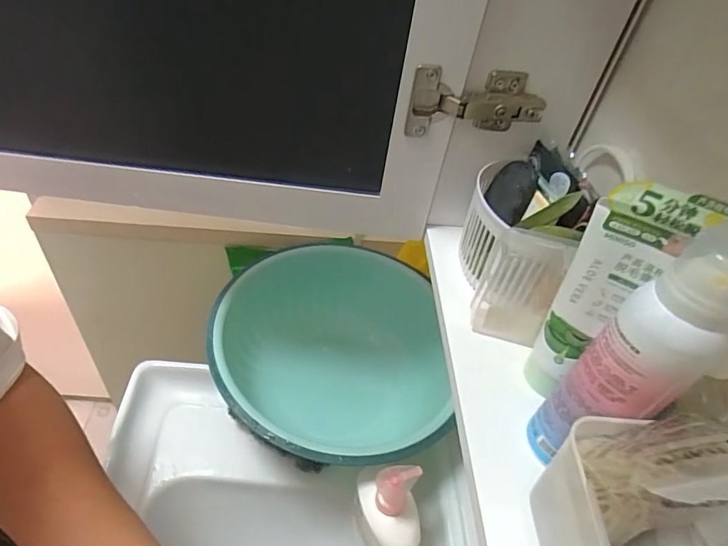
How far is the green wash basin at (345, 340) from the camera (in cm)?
66.4
